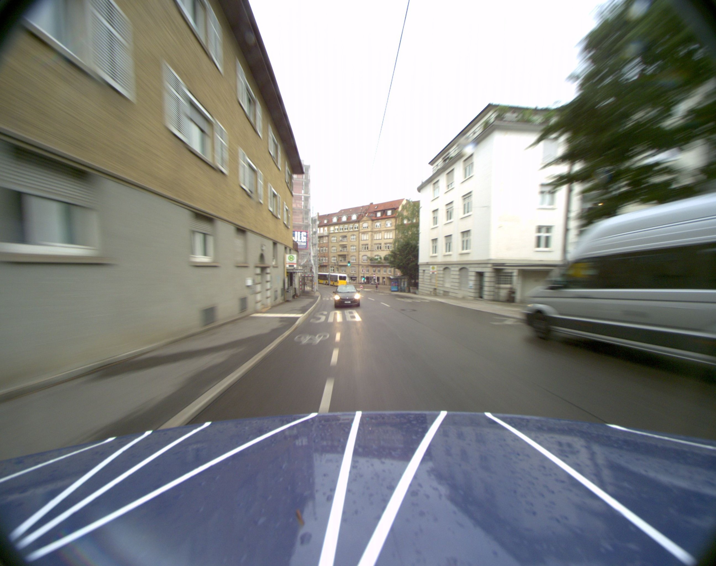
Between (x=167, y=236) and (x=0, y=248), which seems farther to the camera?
(x=167, y=236)

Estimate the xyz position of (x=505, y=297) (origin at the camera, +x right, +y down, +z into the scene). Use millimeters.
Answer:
(11725, 914, 20240)

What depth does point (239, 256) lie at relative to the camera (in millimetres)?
10340

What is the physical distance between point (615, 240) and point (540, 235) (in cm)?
1804

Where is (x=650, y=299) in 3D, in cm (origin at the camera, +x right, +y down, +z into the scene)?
(498, 24, 429)

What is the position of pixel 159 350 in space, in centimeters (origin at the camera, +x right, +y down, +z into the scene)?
(-445, 143, 559)

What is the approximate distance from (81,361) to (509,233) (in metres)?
23.4

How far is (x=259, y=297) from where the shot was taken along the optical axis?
1211cm

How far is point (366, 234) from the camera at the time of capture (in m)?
78.8

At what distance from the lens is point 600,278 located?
5.24 metres

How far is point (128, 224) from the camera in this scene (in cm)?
484

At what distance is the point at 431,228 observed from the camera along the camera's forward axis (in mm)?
30998

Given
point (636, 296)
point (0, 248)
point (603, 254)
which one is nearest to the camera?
point (0, 248)

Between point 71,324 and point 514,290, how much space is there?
75.4 feet

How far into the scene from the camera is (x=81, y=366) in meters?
4.00

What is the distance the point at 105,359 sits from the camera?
14.4ft

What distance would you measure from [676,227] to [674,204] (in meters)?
5.06

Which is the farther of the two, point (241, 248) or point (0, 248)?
point (241, 248)

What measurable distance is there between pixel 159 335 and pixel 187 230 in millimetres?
2781

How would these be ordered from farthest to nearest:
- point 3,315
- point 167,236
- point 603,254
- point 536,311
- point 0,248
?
point 536,311
point 167,236
point 603,254
point 0,248
point 3,315

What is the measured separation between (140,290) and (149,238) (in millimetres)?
1120

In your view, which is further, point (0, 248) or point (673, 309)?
point (673, 309)

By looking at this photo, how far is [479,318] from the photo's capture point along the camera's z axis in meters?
11.3
